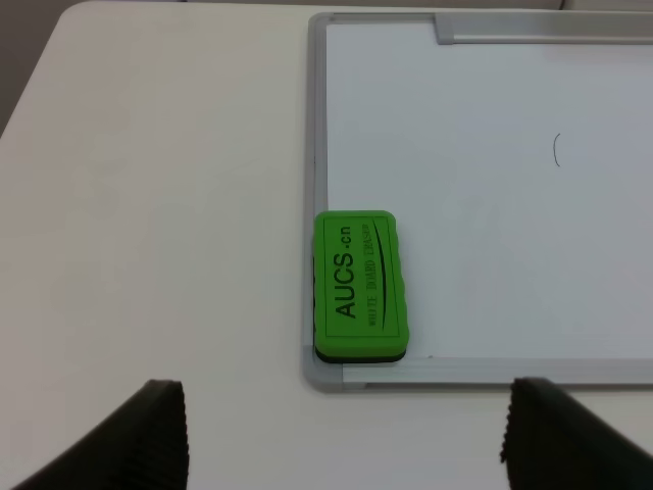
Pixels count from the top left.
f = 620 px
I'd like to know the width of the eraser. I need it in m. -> Approx. 0.055 m.
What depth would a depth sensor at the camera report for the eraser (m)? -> Approx. 0.377 m.
